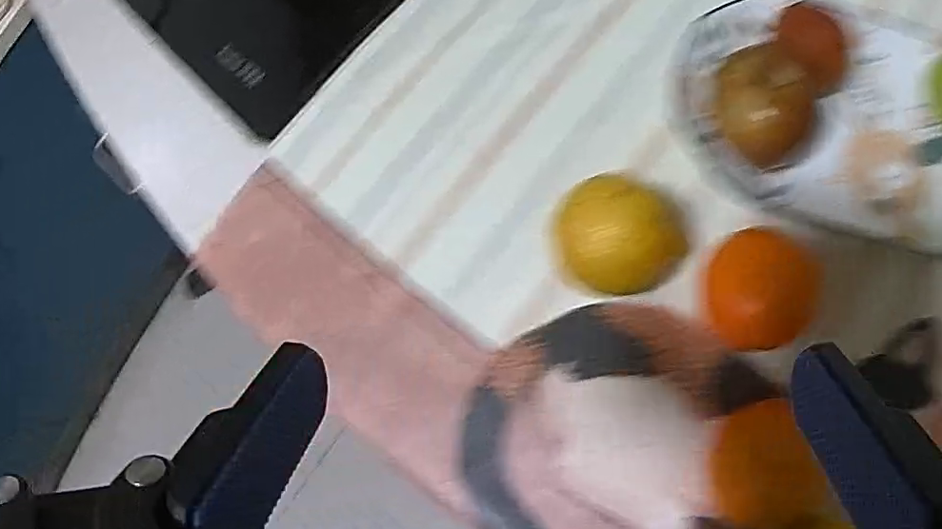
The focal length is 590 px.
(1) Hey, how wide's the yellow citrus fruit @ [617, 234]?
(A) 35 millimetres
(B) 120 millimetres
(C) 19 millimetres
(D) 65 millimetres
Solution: (D)
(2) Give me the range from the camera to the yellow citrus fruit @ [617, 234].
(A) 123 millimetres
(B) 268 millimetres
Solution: (B)
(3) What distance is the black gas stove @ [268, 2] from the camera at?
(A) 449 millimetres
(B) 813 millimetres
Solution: (A)
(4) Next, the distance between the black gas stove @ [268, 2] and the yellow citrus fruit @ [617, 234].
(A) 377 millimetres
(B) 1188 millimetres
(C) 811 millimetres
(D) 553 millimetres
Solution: (A)
